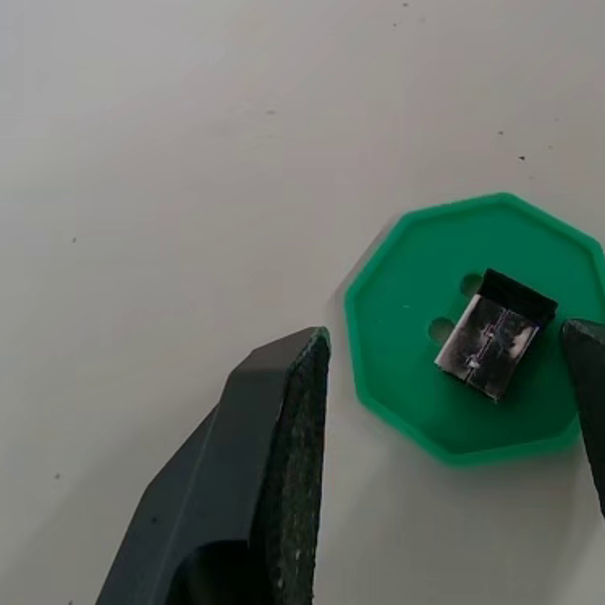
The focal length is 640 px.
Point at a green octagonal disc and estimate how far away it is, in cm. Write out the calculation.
Pixel: (403, 285)
Edges: (464, 201), (506, 456)
Size in pixels = √((506 − 464)² + (456 − 201)²) = 258 px
Physical size ≈ 4.6 cm
Depth = focal length × physical size ÷ size in pixels = 640 × 4.6 ÷ 258 = 11.4 cm
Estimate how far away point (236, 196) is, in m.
0.13
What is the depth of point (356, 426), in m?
0.11
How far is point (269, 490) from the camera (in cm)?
6.2
